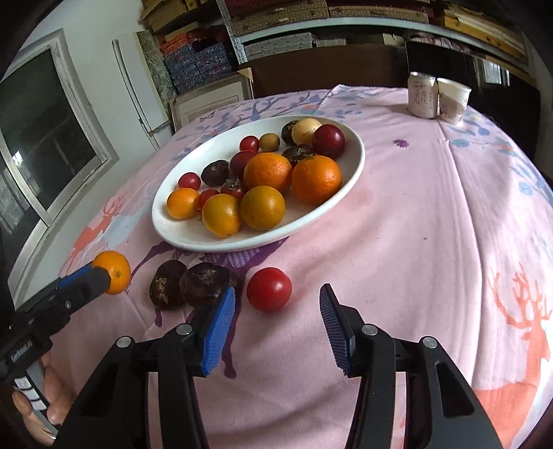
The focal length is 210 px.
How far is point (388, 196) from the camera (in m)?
0.19
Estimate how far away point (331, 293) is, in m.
0.11
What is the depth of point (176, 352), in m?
0.06
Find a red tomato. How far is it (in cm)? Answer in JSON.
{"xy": [269, 287], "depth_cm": 13.3}
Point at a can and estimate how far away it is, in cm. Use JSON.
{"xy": [421, 85], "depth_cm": 25.0}
